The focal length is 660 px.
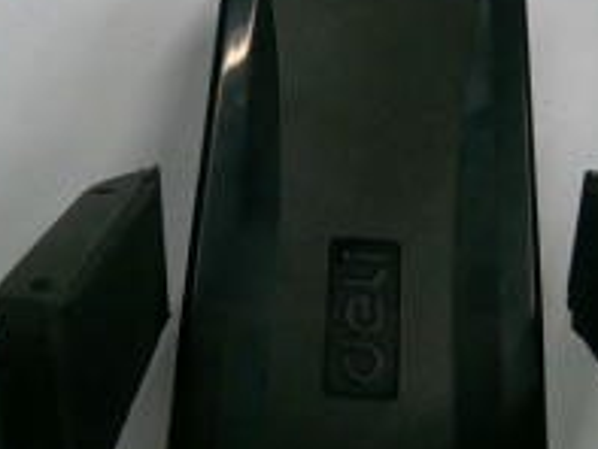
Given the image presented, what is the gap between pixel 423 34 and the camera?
3.48 inches

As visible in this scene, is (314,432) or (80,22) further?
(80,22)

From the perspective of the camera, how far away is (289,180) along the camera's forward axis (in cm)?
8.4

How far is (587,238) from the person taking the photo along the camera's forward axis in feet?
0.286

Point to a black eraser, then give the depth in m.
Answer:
(368, 186), 0.084 m

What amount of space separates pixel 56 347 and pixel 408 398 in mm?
39

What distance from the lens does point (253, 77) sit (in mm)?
87

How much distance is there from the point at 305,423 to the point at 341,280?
17mm

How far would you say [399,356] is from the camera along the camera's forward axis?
79mm

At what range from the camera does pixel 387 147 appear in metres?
0.085

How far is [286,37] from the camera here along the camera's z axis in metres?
0.088

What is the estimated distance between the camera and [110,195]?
0.086m

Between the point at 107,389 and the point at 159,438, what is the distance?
0.133 ft

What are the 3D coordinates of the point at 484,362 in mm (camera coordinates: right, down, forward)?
(22, 16, 80)

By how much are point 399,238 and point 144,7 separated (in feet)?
0.279

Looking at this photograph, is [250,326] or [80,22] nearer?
[250,326]

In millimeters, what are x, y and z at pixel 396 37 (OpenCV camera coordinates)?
(13, -25, 88)
